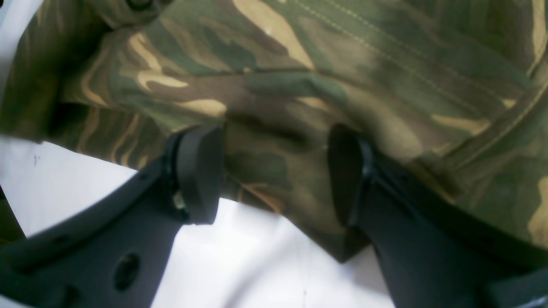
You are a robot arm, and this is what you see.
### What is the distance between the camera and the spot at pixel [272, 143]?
Roughly 10.9 centimetres from the viewpoint.

